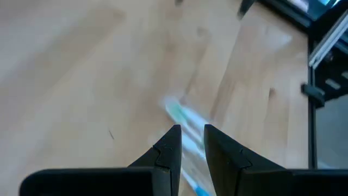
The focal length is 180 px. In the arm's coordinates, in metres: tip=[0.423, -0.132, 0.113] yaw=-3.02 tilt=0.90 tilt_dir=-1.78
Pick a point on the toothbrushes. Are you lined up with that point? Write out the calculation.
Toothbrushes: at (182, 117)
Going straight down, the gripper lands at: (145, 159)
Offset right in the picture ≈ 0.045 m
Offset up in the picture ≈ 0.057 m
Picture right, in the arm's axes = (cos(yaw), sin(yaw)) = (cos(-3.02), sin(-3.02)) = (-0.993, -0.121)
Picture up, in the arm's axes = (-sin(yaw), cos(yaw)) = (0.121, -0.993)
Move = offset right × picture right + offset up × picture up = 0.045 × (-0.993, -0.121) + 0.057 × (0.121, -0.993) = (-0.038, -0.062) m
Goal = tip + move = (0.423, -0.132) + (-0.038, -0.062) = (0.385, -0.194) m
Length of the move = √((-0.038)² + (-0.062)²) = 0.073 m
Lined up (within 0.02 m)? 0.073 ≥ 0.02, so no
